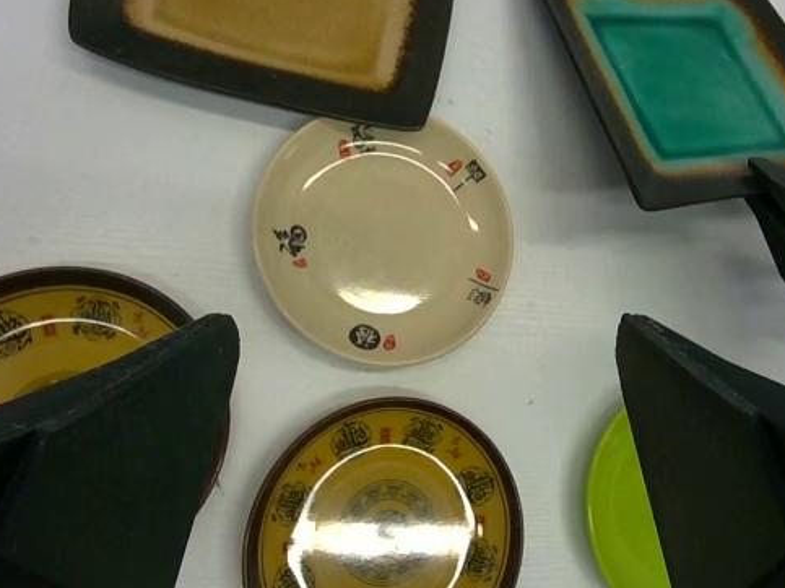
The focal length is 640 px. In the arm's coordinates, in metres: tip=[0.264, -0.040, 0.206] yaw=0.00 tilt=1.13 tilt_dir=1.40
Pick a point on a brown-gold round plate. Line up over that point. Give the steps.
Brown-gold round plate: pixel (382, 525)
Going straight down, the gripper lands at: (309, 367)
Offset right in the image ≈ 0.042 m
Offset up in the image ≈ -0.083 m
Image right, in the arm's axes = (cos(yaw), sin(yaw)) = (cos(0.00), sin(0.00)) = (1.000, 0.000)
Image up, in the arm's axes = (-sin(yaw), cos(yaw)) = (0.000, 1.000)
Move = offset right × image right + offset up × image up = 0.042 × (1.000, 0.000) + (-0.083) × (0.000, 1.000) = (0.042, -0.083) m
Goal = tip + move = (0.264, -0.040) + (0.042, -0.083) = (0.306, -0.123) m
Length of the move = √(0.042² + (-0.083)²) = 0.093 m
Lined up before moving (within 0.02 m)? 0.093 ≥ 0.02, so no
